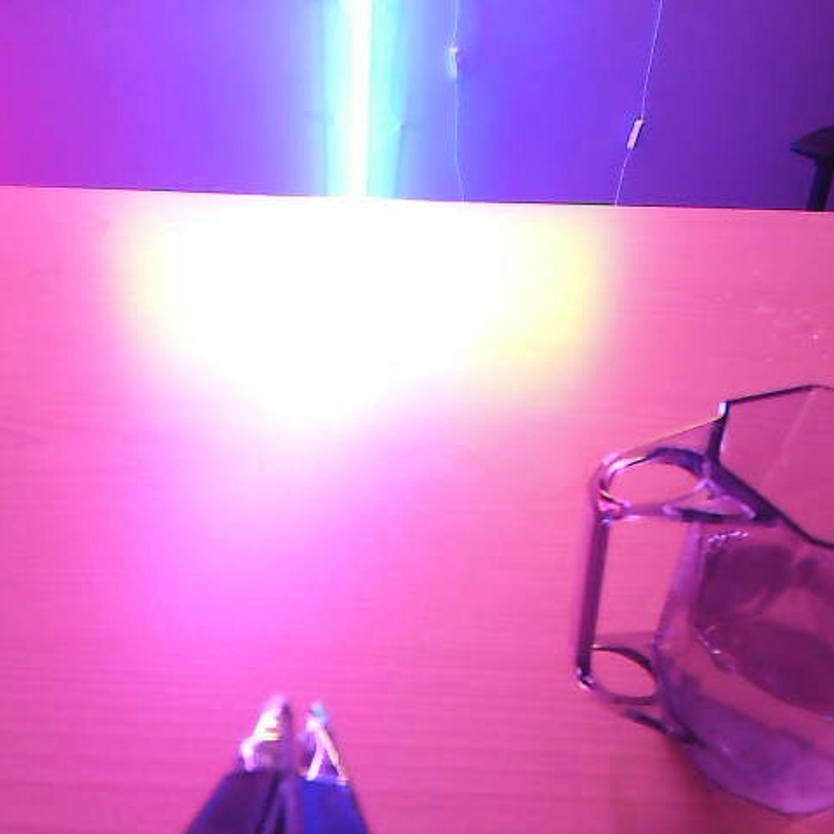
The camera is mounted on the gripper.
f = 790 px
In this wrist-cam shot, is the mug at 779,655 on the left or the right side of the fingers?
right
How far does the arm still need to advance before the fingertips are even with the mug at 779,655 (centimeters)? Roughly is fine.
8 centimeters
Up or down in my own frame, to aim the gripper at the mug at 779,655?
down
